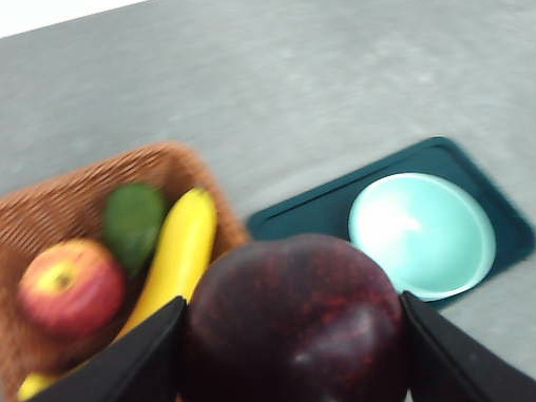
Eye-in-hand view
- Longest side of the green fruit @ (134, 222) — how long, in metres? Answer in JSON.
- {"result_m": 0.069}
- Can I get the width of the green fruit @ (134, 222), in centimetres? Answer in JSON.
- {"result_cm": 4.7}
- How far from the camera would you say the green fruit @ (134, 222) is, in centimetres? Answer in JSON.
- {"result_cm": 39.1}
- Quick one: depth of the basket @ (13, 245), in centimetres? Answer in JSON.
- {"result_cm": 39.5}
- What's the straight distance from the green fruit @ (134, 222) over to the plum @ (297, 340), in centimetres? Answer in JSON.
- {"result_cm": 32.1}
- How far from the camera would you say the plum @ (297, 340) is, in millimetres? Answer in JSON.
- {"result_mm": 99}
